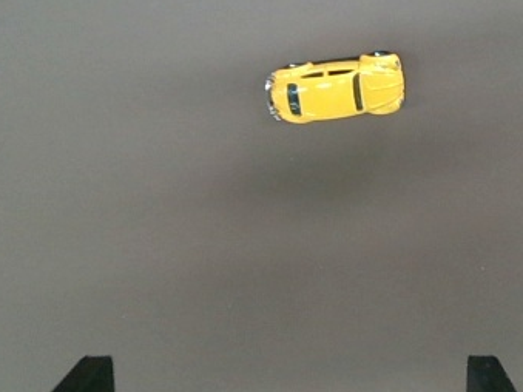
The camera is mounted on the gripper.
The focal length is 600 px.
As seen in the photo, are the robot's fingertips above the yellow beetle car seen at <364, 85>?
No.
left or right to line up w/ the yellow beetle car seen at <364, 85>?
Right.
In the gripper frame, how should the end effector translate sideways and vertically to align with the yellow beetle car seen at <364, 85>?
Move 3.6 cm right and 7.7 cm up.
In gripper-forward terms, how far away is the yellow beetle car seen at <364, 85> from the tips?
Around 30.8 cm to go.
